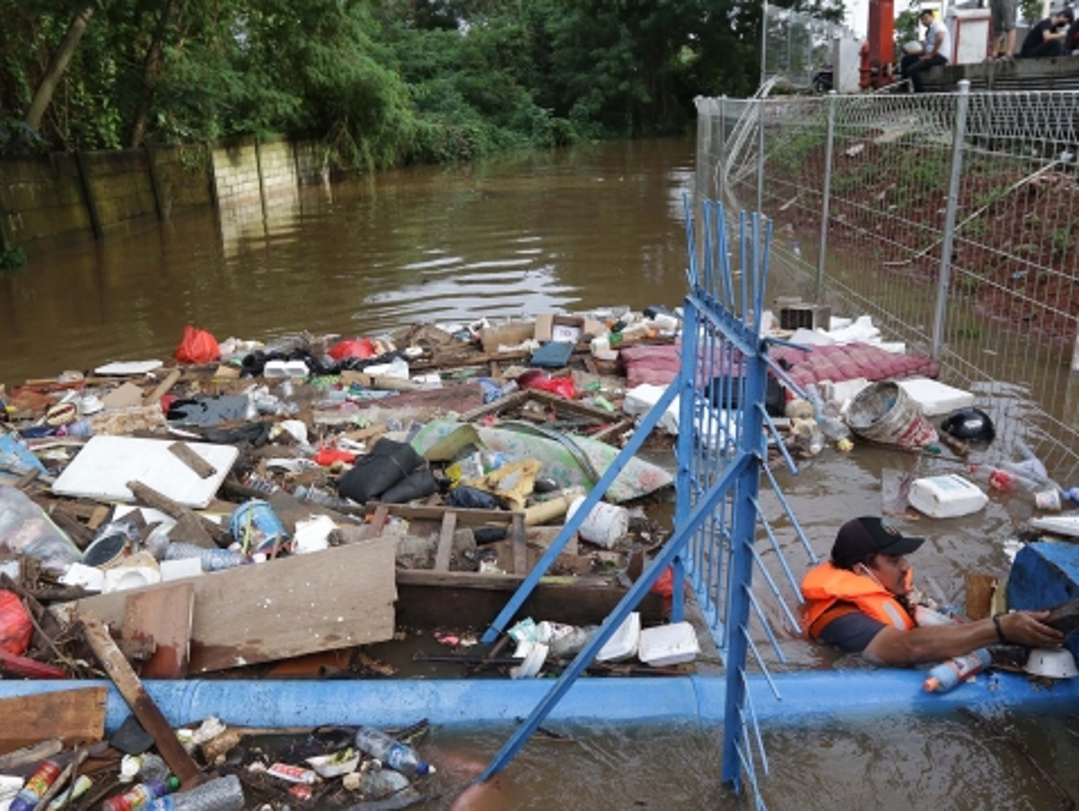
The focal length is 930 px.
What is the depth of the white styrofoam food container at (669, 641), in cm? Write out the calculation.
Opposite edges: (637, 645), (699, 645)
Actual size ≈ 26.2 cm
Size in pixels = 699 - 637 = 62 px
Distance = focal length × actual size / size in pixels = 930 × 26.2 / 62 = 393.0 cm
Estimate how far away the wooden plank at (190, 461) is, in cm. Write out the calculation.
Opposite edges: (172, 442), (211, 476)
Actual size ≈ 31.3 cm
Size in pixels = √((211 - 172)² + (476 - 442)²) = 52 px
Distance = focal length × actual size / size in pixels = 930 × 31.3 / 52 = 559.8 cm
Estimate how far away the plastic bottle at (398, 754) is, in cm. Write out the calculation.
Opposite edges: (356, 732), (430, 772)
Actual size ≈ 31.4 cm
Size in pixels = √((430 - 356)² + (772 - 732)²) = 84 px
Distance = focal length × actual size / size in pixels = 930 × 31.4 / 84 = 347.6 cm
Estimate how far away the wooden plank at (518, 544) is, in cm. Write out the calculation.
Opposite edges: (517, 511), (520, 577)
Actual size ≈ 33.6 cm
Size in pixels = √((520 - 517)² + (577 - 511)²) = 66 px
Distance = focal length × actual size / size in pixels = 930 × 33.6 / 66 = 473.5 cm
